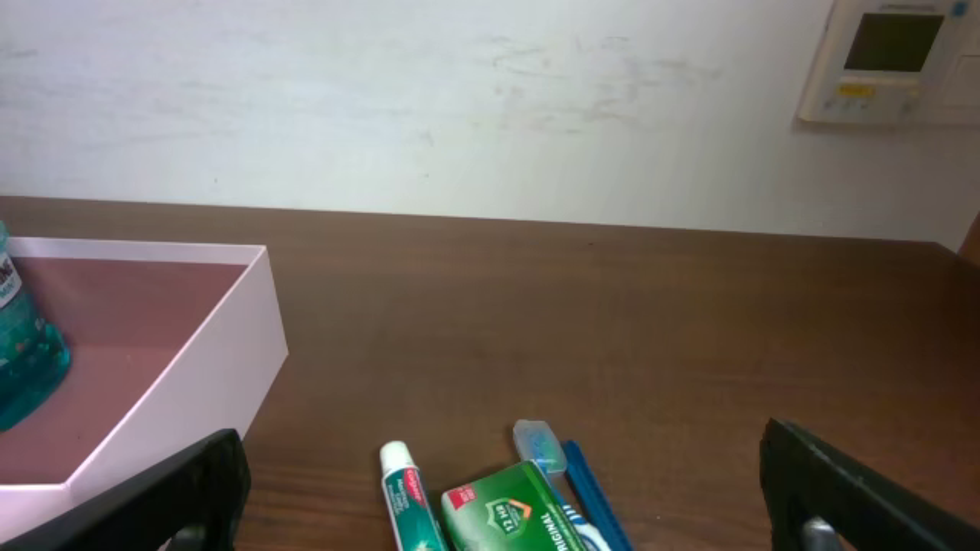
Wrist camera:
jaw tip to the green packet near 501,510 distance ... 167 millimetres
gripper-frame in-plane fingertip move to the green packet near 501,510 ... right 7 millimetres, down 134 millimetres
